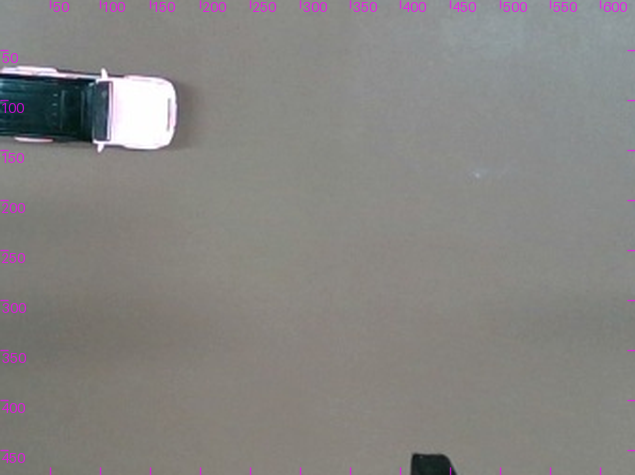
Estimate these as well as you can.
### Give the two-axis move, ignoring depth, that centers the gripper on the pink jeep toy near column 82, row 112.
4.0 inches to the left / 3.5 inches up

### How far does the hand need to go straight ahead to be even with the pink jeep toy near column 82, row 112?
13.5 inches

